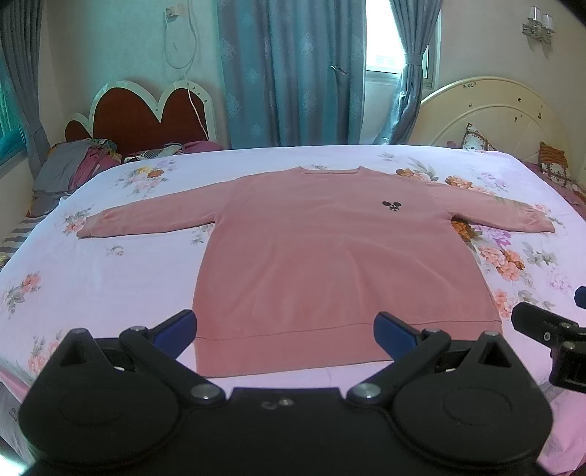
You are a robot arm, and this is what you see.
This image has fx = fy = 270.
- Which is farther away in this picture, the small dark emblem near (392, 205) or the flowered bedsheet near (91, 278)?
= small dark emblem
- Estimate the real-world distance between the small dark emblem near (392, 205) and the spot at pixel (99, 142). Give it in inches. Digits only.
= 77
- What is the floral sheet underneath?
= The floral sheet is under the pink long-sleeved top.
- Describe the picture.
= A pink long-sleeved top is spread out flat on a surface covered with a floral sheet, with a black gripper in front and curtains and headboards behind.
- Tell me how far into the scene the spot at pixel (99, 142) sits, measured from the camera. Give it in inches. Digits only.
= 60
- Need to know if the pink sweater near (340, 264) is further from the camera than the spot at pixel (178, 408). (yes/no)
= Yes
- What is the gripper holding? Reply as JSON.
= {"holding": null}
